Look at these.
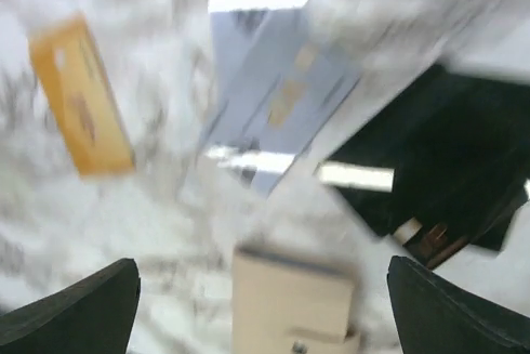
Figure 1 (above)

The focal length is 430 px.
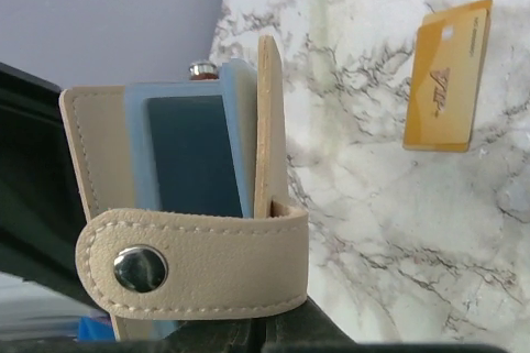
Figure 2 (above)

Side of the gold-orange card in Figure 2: right.
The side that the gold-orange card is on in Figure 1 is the left.
